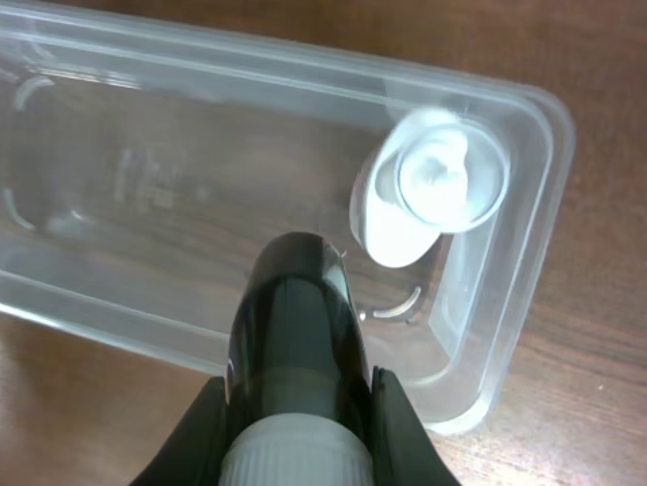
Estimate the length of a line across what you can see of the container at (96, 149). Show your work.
Actual span ≈ 21.2 cm
Edge pixels: (153, 356), (217, 33)
Apparent span = √((217 - 153)² + (356 - 33)²) = 329 px
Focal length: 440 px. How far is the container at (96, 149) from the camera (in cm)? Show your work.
Distance = focal length × actual span / apparent span = 440 × 21.2 / 329 = 28.4 cm
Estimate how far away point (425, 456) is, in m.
0.061
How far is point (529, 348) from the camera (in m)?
0.255
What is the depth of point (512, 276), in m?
0.252
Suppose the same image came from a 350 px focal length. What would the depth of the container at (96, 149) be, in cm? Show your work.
Distance = focal length × actual span / apparent span = 350 × 21.2 / 329 = 22.6 cm
